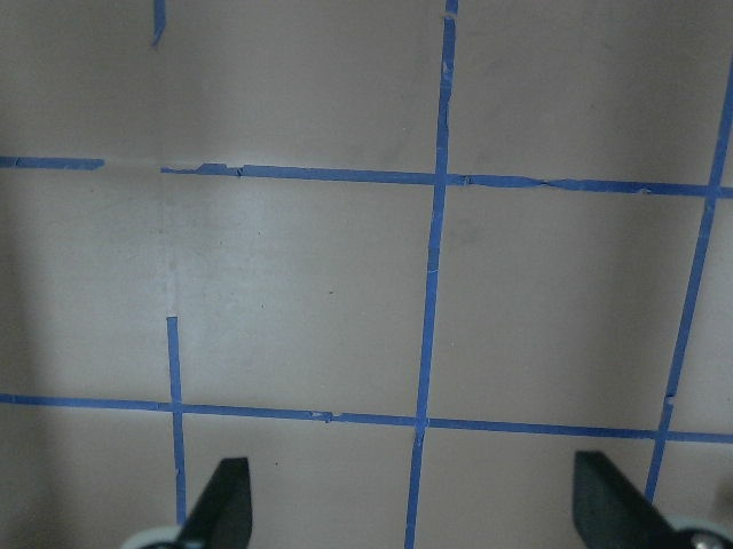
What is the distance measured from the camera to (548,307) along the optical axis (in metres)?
0.500

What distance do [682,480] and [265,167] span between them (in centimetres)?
51.8

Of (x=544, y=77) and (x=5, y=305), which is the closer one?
(x=544, y=77)

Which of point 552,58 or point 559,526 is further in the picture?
point 559,526

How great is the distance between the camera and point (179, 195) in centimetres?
48.7

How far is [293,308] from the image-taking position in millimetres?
511

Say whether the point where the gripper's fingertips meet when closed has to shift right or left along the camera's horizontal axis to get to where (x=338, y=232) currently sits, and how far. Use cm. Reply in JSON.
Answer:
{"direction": "left", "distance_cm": 4.0}

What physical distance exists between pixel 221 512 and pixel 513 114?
1.376 feet

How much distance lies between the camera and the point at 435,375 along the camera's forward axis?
1.715 feet

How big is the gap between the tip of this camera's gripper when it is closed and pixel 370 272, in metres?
0.344

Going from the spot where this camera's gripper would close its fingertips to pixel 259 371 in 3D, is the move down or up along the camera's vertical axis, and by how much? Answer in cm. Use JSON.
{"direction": "down", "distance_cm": 3.8}

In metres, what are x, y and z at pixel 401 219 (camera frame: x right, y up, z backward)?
(0.030, 0.051, -0.485)

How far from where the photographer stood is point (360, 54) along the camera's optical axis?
450 millimetres

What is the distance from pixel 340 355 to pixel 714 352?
0.356m

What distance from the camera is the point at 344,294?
50.5cm

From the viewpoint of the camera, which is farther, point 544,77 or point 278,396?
point 278,396

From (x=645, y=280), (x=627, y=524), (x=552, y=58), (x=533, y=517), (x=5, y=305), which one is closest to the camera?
(x=627, y=524)

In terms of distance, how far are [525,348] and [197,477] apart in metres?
0.365

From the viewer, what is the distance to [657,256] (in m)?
0.484

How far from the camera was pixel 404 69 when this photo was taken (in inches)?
17.80

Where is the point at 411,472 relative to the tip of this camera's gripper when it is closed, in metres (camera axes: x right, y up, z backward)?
(0.033, -0.148, -0.391)

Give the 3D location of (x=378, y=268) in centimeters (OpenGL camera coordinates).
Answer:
(0.9, 0.6, -49.7)

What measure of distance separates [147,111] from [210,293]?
0.173 m

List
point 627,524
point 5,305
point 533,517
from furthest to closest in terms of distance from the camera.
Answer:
point 533,517 → point 5,305 → point 627,524

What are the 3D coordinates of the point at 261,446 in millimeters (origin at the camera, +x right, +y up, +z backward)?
(-111, -178, -551)

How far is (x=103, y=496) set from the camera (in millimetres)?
574

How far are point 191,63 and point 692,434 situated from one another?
0.587 metres
